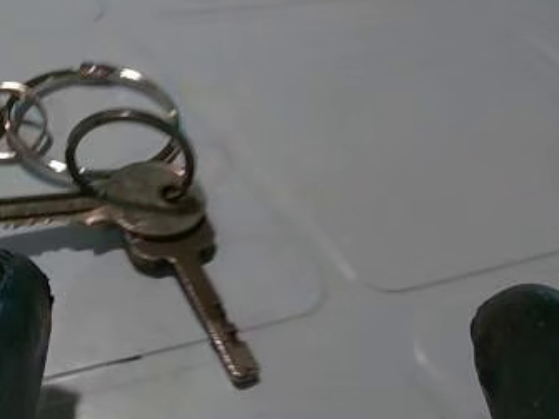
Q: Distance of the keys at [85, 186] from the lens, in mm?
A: Maybe 139 millimeters.
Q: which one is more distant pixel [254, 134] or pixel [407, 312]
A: Looks like pixel [254, 134].
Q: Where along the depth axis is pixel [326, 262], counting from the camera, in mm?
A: Somewhere near 142 millimeters.
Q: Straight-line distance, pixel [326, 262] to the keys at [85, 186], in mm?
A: I'd say 52 millimeters.
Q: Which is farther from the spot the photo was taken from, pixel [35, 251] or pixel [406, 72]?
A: Pixel [406, 72], it's more distant.
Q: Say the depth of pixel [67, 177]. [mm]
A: Looks like 143 millimeters.
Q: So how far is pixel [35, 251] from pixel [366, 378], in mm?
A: It's about 68 millimeters.
